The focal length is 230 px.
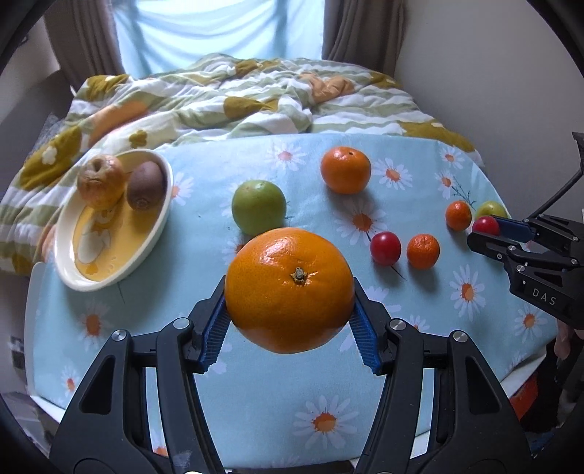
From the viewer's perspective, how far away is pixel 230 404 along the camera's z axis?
136 mm

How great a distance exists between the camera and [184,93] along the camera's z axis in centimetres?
69.6

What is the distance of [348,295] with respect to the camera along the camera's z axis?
0.288 ft

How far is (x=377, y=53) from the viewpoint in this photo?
3.315 feet

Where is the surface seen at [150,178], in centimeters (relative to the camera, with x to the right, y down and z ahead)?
(-15.6, -4.9, 21.1)

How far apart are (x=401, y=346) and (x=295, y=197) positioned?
0.672 ft

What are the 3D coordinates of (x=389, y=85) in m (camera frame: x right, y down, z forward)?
(0.456, -0.635, 0.827)

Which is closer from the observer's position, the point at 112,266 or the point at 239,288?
the point at 239,288

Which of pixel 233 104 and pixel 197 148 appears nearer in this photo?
pixel 197 148

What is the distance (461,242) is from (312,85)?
2.332 feet

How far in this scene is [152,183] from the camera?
21.1cm

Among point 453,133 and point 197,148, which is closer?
point 197,148

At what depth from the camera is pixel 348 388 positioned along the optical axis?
0.146 metres

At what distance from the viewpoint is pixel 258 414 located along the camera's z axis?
0.132m

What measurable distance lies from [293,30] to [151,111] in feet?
3.294

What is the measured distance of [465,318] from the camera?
17.2 centimetres

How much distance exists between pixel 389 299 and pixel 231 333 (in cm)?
14.7

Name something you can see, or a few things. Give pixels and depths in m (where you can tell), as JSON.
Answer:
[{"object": "kiwi", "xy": [145, 185], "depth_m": 0.206}, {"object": "oval yellow plate", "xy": [95, 263]}, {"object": "wrinkled apple", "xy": [100, 181], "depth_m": 0.186}, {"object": "green apple", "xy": [258, 207], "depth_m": 0.193}]
